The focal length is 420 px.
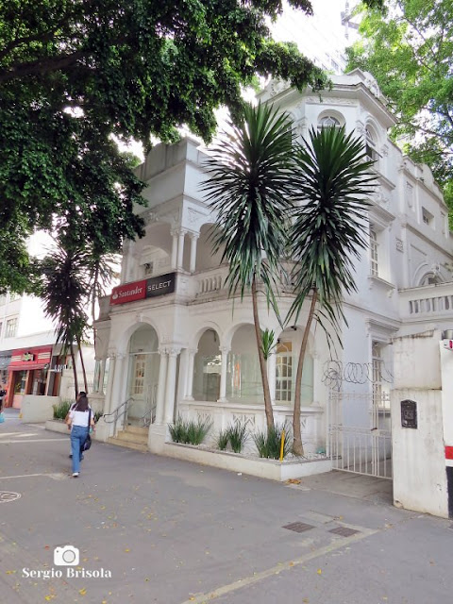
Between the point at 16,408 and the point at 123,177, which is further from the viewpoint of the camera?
the point at 16,408

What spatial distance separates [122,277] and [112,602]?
42.2ft

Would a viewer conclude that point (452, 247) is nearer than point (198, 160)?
No

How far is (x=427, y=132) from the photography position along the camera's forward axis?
1947cm

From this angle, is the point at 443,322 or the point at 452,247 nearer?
the point at 443,322

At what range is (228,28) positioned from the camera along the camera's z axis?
831cm

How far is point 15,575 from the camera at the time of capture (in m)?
4.02

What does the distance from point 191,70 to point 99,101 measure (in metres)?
2.03

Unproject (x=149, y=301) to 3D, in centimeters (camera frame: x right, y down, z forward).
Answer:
(-246, -2, 1359)

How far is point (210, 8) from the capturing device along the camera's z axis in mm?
7777

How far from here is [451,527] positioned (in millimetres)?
6070

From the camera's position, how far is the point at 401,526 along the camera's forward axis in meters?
6.04

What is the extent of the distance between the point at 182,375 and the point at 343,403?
476 centimetres

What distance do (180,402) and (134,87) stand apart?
27.5ft

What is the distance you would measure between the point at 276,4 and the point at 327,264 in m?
5.32

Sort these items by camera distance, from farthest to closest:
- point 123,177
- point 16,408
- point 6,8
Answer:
point 16,408 → point 123,177 → point 6,8

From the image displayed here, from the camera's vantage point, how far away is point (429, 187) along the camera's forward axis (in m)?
17.8

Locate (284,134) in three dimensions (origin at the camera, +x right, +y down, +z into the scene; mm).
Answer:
(1275, -3679, 9328)

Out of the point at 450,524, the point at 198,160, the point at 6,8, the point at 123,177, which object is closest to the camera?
the point at 450,524

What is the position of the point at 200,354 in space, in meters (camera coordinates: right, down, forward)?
(-0.88, 1.77, 14.38)

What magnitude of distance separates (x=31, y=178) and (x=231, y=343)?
7.12m

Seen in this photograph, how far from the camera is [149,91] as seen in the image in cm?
943

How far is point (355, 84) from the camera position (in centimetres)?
1352
